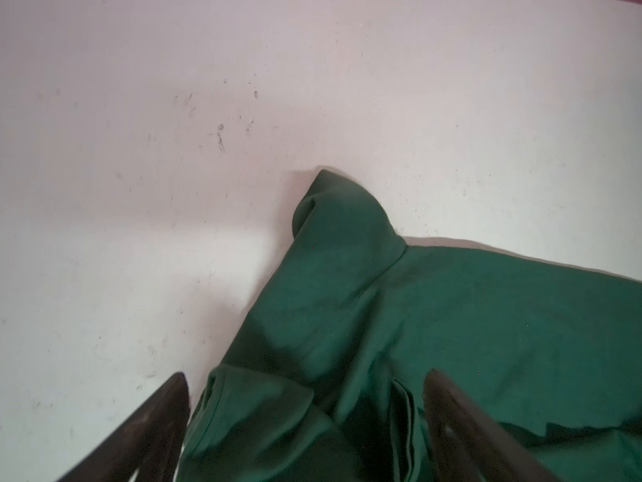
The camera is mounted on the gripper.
How far is the surface at (293, 225) from where the picture was taken?
(a) 22.6 cm (b) 34.3 cm (c) 79.1 cm (d) 52.0 cm
a
From where the camera sits, does the surface at (22, 283) lie nearer than the surface at (578, 149)?
(a) Yes (b) No
a
hey which is further back, the surface at (218, 300) or the surface at (550, 76)
(a) the surface at (550, 76) (b) the surface at (218, 300)
a
What's the depth to the surface at (604, 425)?
(a) 13.0 cm (b) 52.4 cm (c) 26.1 cm
c
is the surface at (289, 416) closer than 9 cm to the camera
(a) Yes (b) No
b
For the log: distance between the surface at (550, 76) and the surface at (289, 416)?
(a) 18.6 cm (b) 8.8 cm (c) 82.4 cm (d) 39.1 cm
d
